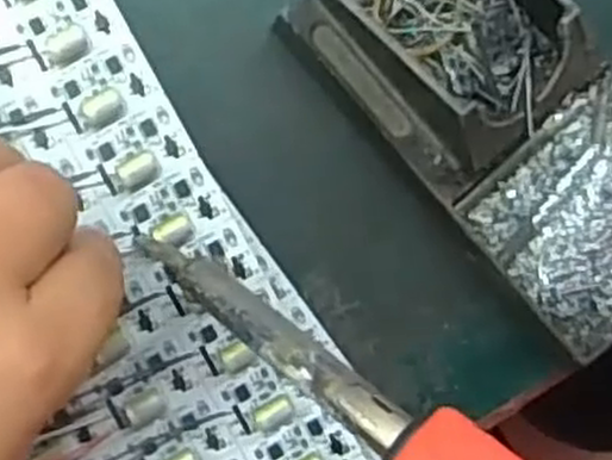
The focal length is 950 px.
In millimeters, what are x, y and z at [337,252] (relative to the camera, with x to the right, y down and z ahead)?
(11, 8, 336)

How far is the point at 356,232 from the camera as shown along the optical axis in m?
0.34

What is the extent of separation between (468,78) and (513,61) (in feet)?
0.06

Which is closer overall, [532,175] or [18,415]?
[18,415]

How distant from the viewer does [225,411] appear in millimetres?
309

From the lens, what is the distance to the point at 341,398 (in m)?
0.25

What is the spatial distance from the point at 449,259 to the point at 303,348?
0.10 m

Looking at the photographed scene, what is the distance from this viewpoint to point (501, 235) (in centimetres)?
33.7

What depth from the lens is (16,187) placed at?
235 mm

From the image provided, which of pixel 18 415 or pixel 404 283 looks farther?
pixel 404 283

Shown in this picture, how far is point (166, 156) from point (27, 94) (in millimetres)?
48

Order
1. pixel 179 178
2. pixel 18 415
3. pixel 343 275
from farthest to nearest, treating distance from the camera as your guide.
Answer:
pixel 343 275
pixel 179 178
pixel 18 415

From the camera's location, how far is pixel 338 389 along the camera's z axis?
248mm

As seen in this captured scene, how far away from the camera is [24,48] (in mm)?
295

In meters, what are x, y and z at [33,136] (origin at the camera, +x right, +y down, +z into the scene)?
(-0.087, -0.030, 0.296)

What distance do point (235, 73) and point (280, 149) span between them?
3.0 cm

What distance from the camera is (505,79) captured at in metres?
0.33

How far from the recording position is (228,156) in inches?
12.87

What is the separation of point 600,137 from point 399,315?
9.0cm

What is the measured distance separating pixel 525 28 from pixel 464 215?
2.52 inches

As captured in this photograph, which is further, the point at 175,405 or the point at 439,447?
the point at 175,405

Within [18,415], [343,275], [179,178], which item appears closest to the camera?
[18,415]

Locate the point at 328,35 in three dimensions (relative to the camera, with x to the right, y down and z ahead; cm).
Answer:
(0.7, -6.3, 31.6)
